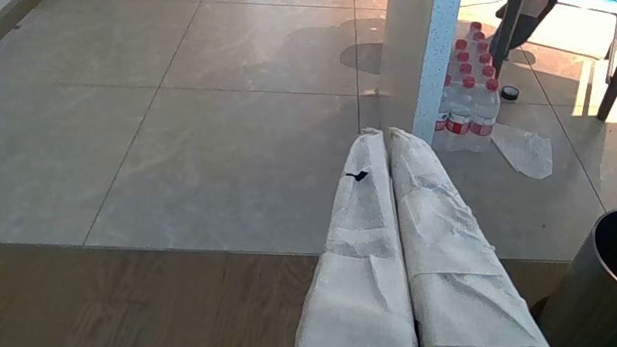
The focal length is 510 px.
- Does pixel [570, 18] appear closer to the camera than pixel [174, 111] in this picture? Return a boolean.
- false
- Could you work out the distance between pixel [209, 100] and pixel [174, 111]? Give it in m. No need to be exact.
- roughly 0.1 m
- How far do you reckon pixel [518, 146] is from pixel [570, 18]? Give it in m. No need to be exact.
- Somewhere around 0.9 m.
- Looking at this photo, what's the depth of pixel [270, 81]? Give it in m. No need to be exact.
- Roughly 1.6 m.
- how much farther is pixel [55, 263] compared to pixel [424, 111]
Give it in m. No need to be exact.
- Pixel [55, 263] sits 0.2 m further back.
